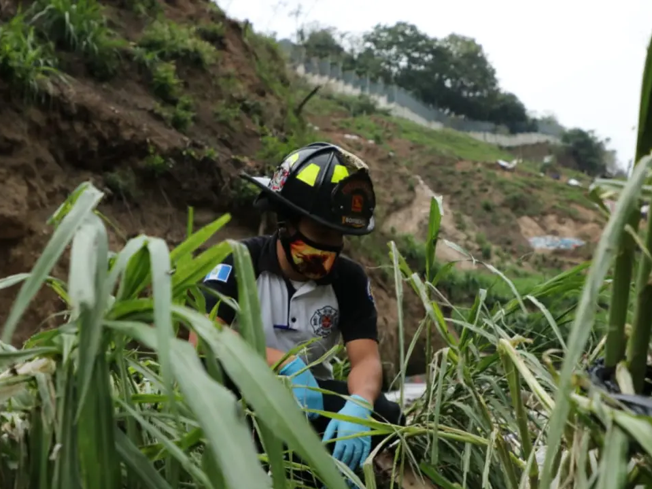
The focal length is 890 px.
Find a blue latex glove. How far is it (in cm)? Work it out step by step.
Position in the image: (348, 429)
Edge pixels: (347, 466), (354, 395)
Apparent size = √((354 − 347)² + (466 − 395)²) = 71 px
Real size ≈ 16.5 cm
Depth = focal length × real size / apparent size = 890 × 16.5 / 71 = 206.8 cm
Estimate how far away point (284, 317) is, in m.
2.517
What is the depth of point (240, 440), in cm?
100.4
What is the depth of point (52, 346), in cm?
115.9
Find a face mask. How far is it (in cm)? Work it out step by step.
Position in the image: (309, 256)
Edge pixels: (281, 241), (334, 266)
Apparent size = √((334 − 281)² + (266 − 241)²) = 59 px
Real size ≈ 16.1 cm
Depth = focal length × real size / apparent size = 890 × 16.1 / 59 = 242.9 cm
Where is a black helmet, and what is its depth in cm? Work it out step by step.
Position in the image: (321, 188)
Edge pixels: (243, 173), (375, 203)
Apparent size = √((375 − 243)² + (203 − 173)²) = 135 px
Real size ≈ 36.5 cm
Depth = focal length × real size / apparent size = 890 × 36.5 / 135 = 240.6 cm
